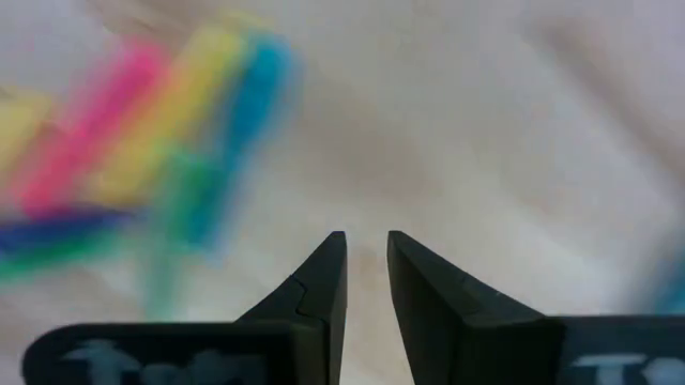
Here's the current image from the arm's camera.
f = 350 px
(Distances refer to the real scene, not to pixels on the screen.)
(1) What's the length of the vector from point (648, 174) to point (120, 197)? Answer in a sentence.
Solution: It's about 19.1 centimetres.
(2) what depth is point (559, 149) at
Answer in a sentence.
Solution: Point (559, 149) sits about 11.8 centimetres away.
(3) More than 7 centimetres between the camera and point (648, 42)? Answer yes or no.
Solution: yes
